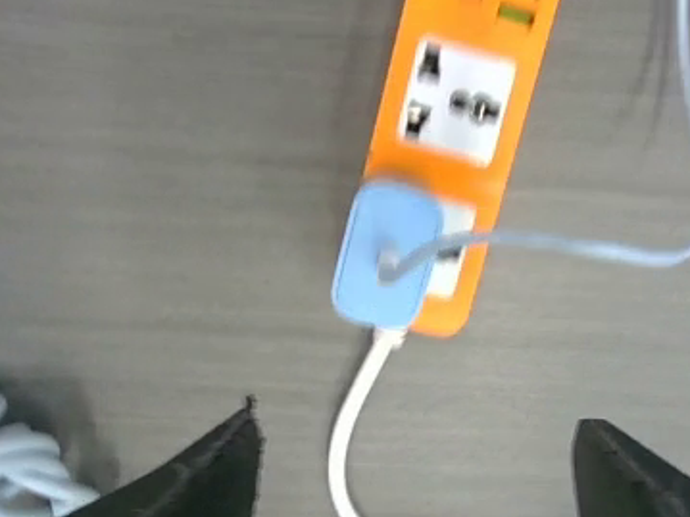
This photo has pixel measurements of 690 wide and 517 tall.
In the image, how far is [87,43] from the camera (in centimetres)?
29.0

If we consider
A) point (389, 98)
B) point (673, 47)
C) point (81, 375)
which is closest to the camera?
point (389, 98)

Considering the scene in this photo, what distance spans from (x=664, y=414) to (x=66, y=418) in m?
0.25

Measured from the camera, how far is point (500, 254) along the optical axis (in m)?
0.30

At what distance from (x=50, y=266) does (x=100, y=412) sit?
0.06 meters

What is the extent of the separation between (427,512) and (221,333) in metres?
0.12

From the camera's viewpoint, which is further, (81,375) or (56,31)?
(81,375)

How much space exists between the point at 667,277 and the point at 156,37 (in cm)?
21.5

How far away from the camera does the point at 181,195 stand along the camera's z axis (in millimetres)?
298

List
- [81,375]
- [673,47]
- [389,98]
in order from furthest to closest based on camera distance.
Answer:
1. [81,375]
2. [673,47]
3. [389,98]

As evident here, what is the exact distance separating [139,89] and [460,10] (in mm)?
120

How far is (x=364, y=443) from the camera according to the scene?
0.31 metres

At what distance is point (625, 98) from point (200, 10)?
15.9 cm

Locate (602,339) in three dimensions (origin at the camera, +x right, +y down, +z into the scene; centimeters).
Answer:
(10.6, 3.3, 30.0)

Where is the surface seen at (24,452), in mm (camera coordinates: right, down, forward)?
(-117, 72, 285)

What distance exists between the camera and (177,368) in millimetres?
310

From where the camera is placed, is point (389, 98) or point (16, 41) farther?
point (16, 41)

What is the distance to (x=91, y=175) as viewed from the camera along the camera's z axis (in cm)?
29.8

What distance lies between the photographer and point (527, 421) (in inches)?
12.11

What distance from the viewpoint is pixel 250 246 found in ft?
0.98

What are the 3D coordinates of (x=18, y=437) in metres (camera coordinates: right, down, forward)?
(-0.117, 0.065, 0.283)

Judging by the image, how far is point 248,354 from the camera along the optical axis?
30.8cm

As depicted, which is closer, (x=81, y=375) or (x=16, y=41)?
(x=16, y=41)
